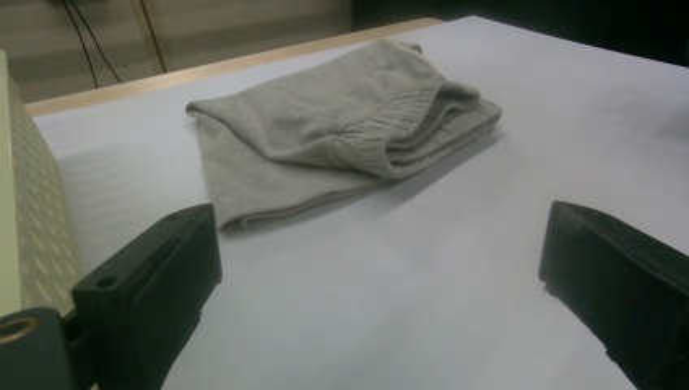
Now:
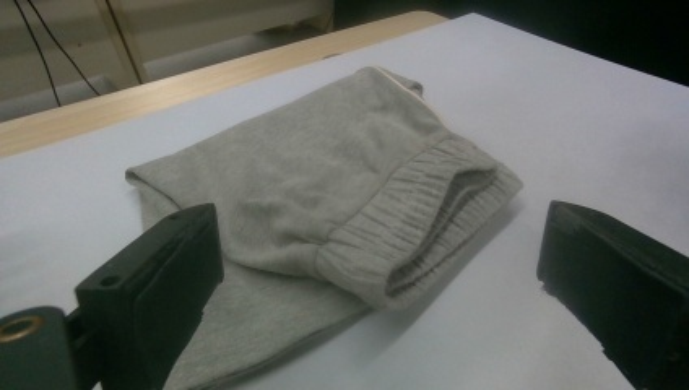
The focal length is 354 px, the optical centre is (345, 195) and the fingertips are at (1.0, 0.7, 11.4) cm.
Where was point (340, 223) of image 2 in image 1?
[353, 124]
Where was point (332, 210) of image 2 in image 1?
[347, 119]
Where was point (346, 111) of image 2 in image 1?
[359, 70]
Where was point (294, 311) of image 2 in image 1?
[317, 181]
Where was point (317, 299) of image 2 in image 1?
[335, 178]
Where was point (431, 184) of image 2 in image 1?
[423, 95]
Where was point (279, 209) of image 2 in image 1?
[306, 120]
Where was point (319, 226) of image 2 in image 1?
[337, 124]
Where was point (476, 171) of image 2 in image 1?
[460, 93]
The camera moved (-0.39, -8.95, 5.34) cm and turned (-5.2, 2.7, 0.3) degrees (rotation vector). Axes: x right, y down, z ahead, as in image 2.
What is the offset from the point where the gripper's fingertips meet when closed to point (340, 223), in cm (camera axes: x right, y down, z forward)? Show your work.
Same point in image 1: (353, 124)
Lens distortion: small
Corrected for the turn = (353, 124) rotated by (5.2, -2.7, -0.3) degrees = (336, 90)
Shift in y = 90 − 223 = -133 px
Pixels from centre = 90 − 195 = -105 px
Depth = (focal length × move down − pixels from centre × move ahead) ÷ shift = (354 × (-8.95) − (-105) × 5.34) ÷ (-133) = (-3168.3 − (-560.7)) ÷ (-133) = -2607.6 ÷ (-133) = 19.6 cm
Right of the camera = (x − centre x) × depth ÷ focal length = (340 − 345) × 19.6 ÷ 354 = -0.3 cm
Down from the camera = (y − centre y) × depth ÷ focal length = (223 − 195) × 19.6 ÷ 354 = 1.6 cm
Offset = (right, down, depth) − fingertips = (-0.3, 1.6, 19.6) − (1.0, 0.7, 11.4) = (-1.3, 0.9, 8.2) cm
Between the fingers? no
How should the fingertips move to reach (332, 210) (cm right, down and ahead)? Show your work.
Same point in image 1: (347, 119)
Lens distortion: small
Corrected for the turn = (347, 119) rotated by (5.2, -2.7, -0.3) degrees = (330, 85)
Shift in y = 85 − 210 = -125 px
Pixels from centre = 85 − 195 = -110 px
Depth = (focal length × move down − pixels from centre × move ahead) ÷ shift = (354 × (-8.95) − (-110) × 5.34) ÷ (-125) = (-3168.3 − (-587.4)) ÷ (-125) = -2580.9 ÷ (-125) = 20.6 cm
Right of the camera = (x − centre x) × depth ÷ focal length = (332 − 345) × 20.6 ÷ 354 = -0.8 cm
Down from the camera = (y − centre y) × depth ÷ focal length = (210 − 195) × 20.6 ÷ 354 = 0.9 cm
Offset = (right, down, depth) − fingertips = (-0.8, 0.9, 20.6) − (1.0, 0.7, 11.4) = (-1.8, 0.2, 9.2) cm
Between the fingers? no
